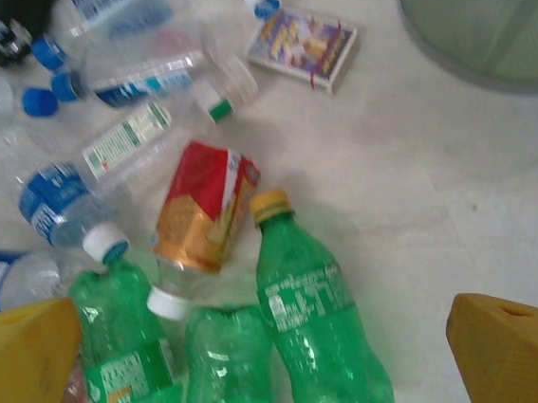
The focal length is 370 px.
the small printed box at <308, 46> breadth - 8.8 cm
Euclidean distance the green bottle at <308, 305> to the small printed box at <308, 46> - 21.8 cm
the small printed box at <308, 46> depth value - 32.7 cm
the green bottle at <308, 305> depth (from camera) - 22.7 cm
